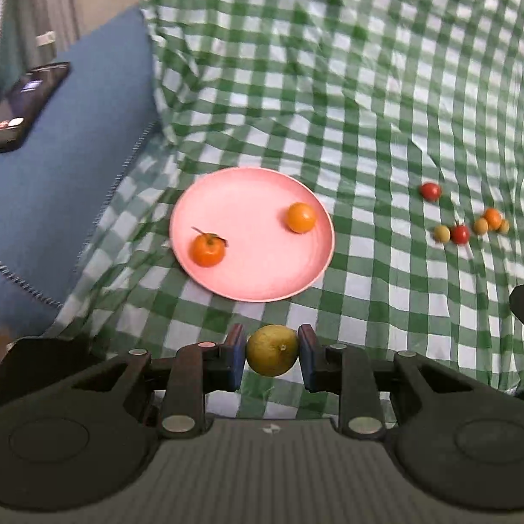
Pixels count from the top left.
Query: Depth estimate for the pink plate, please.
A: 57cm B: 25cm C: 38cm D: 86cm
Result: C
Query: Estimate the distance between the camera and the green-and-white checked cloth.
A: 54cm B: 258cm C: 118cm D: 25cm
Result: A
Query: Work out how far the yellow-green fruit at (273, 345) is from the camera's viewpoint.
A: 12cm B: 51cm C: 25cm
Result: A
Query: How much is the width of the pink plate?
A: 29cm B: 61cm C: 20cm D: 42cm
Result: C
Query: how far apart the green-and-white checked cloth at (361, 84) and the pink plate at (268, 263)
A: 59cm B: 42cm
Result: B
